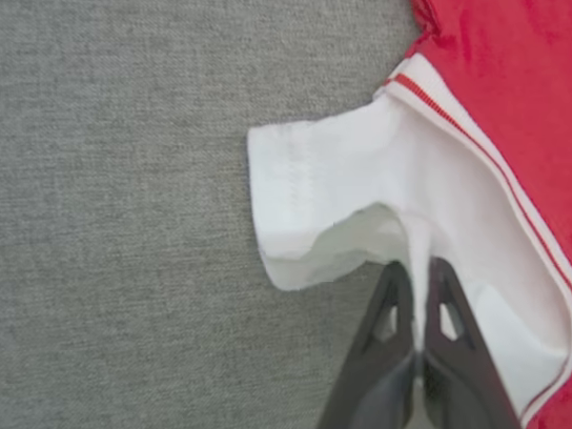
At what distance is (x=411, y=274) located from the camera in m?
0.092

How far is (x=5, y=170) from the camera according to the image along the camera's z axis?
0.157 meters

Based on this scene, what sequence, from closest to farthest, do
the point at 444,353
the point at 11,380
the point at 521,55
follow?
the point at 444,353, the point at 11,380, the point at 521,55

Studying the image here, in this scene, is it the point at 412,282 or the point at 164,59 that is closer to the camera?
the point at 412,282

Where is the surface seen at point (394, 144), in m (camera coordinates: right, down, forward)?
(0.035, -0.023, 0.164)

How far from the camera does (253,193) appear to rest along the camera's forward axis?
161mm

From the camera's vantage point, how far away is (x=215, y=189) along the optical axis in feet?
0.542

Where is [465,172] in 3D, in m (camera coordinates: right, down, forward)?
(0.058, -0.014, 0.160)

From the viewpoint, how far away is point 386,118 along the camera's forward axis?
0.163m

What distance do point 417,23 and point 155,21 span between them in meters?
0.085

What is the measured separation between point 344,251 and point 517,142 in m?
0.078

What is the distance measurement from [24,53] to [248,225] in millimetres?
77

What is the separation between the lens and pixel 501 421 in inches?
2.46

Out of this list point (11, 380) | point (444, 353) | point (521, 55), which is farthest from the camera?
point (521, 55)

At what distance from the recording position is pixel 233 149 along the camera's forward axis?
0.166 meters

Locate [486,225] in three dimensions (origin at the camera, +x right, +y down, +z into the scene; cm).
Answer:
(6.4, 0.3, 15.7)

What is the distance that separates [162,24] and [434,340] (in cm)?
13.1

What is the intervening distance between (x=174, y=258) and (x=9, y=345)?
0.048 m

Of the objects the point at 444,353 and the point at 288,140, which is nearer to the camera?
the point at 444,353

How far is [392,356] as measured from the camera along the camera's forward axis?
0.076 m

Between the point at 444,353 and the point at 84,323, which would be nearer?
the point at 444,353

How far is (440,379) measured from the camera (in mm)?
72

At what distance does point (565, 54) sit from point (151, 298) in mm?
172
